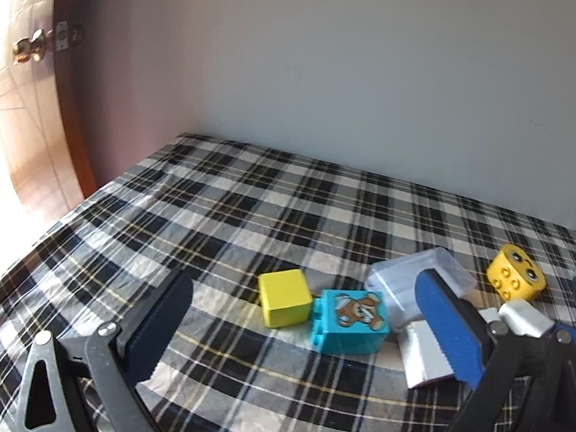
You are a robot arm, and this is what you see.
So the gripper opens to 0.07 m. Is the yellow face block at pixel column 285, row 296 narrow enough for it? Return a boolean. Answer: true
Direction check: does moving the plaid cloth at pixel column 236, row 391 to the teal bear block at pixel column 348, row 321 mean going left or right in the image? Answer: right
Going from the yellow face block at pixel column 285, row 296 to the teal bear block at pixel column 348, row 321, what are the camera-frame left/right, up/down and forward/back distances? Answer: right 0.037 m, down 0.009 m, back 0.019 m
